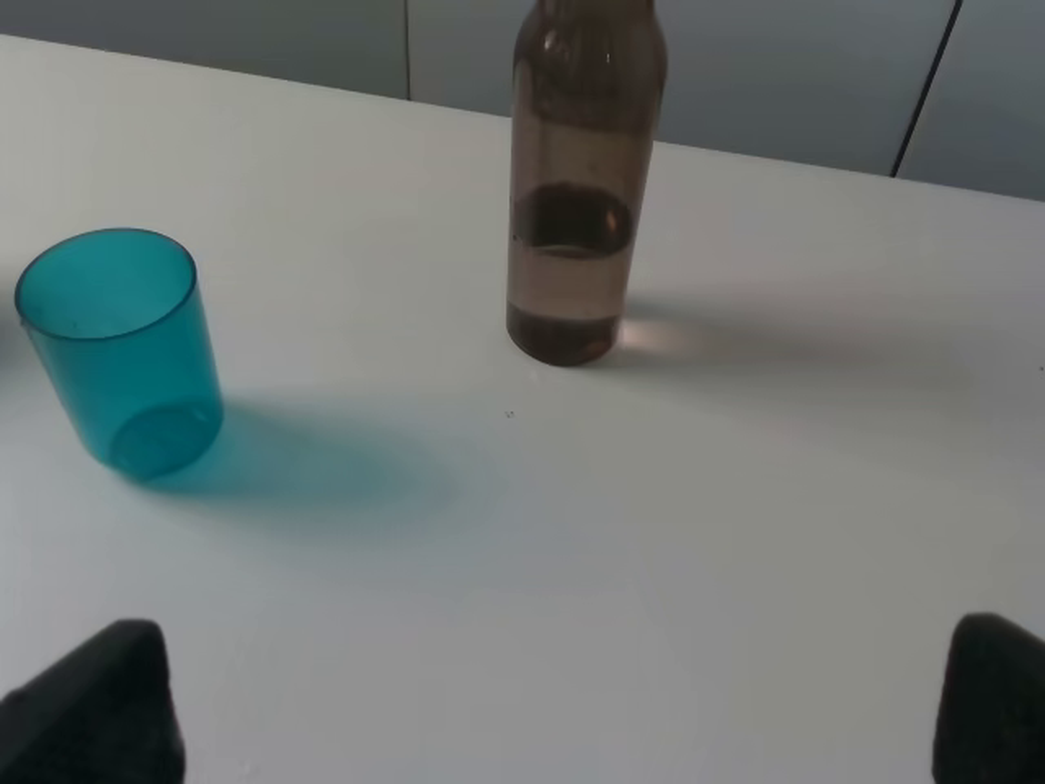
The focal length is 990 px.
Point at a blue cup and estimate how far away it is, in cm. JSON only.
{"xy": [110, 309], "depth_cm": 43.8}
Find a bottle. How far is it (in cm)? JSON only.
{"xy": [590, 56], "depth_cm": 39.2}
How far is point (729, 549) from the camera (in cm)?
44.7
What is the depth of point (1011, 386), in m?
0.530
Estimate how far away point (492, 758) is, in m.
0.377
